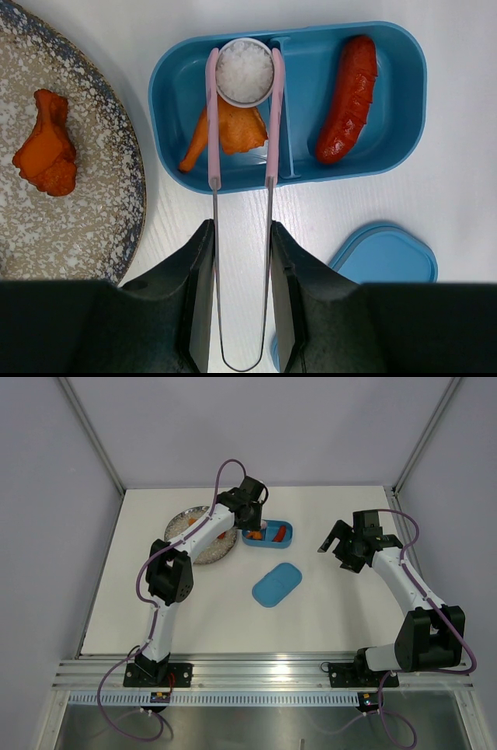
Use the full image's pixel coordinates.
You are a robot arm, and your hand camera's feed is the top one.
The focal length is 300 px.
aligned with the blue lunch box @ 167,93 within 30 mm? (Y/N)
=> N.
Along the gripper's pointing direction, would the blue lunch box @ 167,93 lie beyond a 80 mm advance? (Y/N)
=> Y.
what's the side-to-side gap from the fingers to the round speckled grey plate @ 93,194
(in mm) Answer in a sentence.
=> The lateral shift required before the jaws line up with the round speckled grey plate @ 93,194 is 122 mm left.
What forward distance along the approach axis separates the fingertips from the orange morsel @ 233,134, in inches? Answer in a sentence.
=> Looking down the gripper's axis, the fingertips are behind the orange morsel @ 233,134 by 3.6 in.
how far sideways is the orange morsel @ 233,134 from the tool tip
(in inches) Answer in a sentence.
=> Seen from the wrist camera, the orange morsel @ 233,134 is offset from the fingertips by 0.4 in left.
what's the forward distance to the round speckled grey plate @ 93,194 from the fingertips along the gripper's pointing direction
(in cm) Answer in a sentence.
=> Measured along the approach axis, the fingertips are short of the round speckled grey plate @ 93,194 by 6.8 cm.
